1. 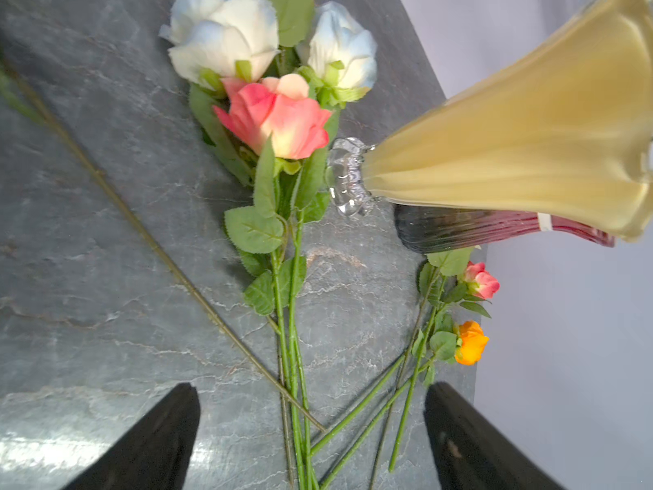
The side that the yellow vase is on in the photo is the right.
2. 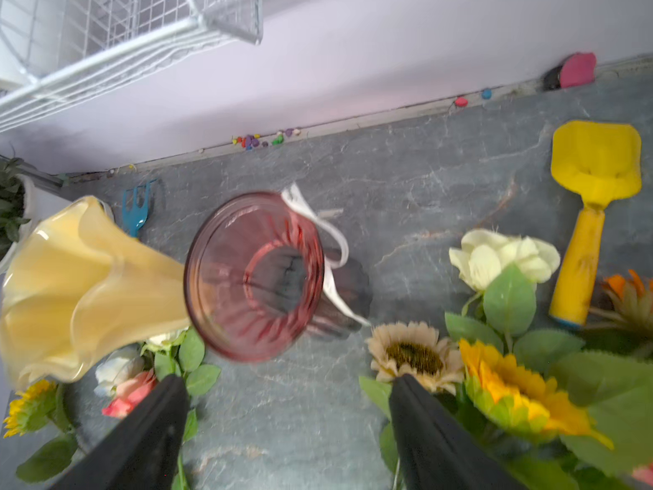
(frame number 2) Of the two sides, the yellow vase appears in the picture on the left.
